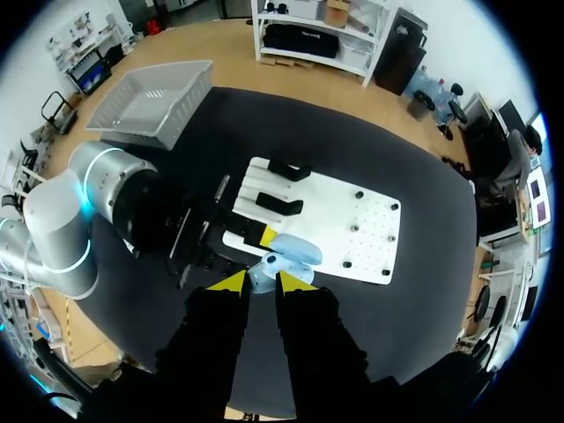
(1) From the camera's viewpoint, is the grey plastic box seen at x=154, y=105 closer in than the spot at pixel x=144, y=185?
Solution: no
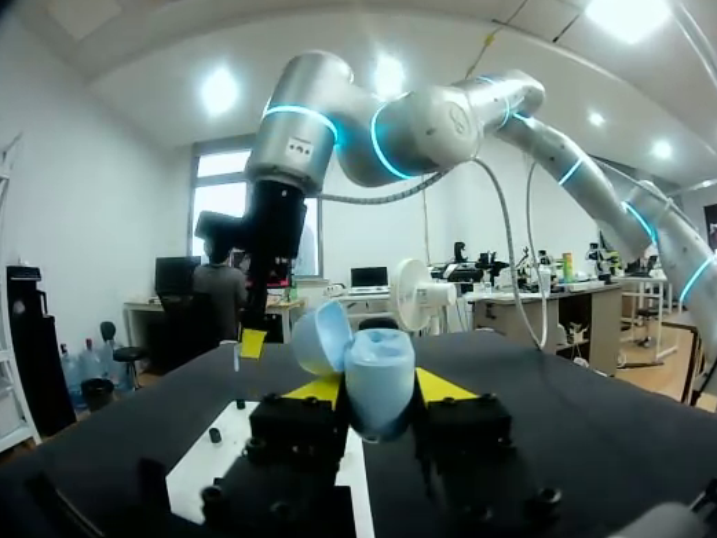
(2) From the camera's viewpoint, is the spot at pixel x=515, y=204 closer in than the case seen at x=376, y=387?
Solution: no
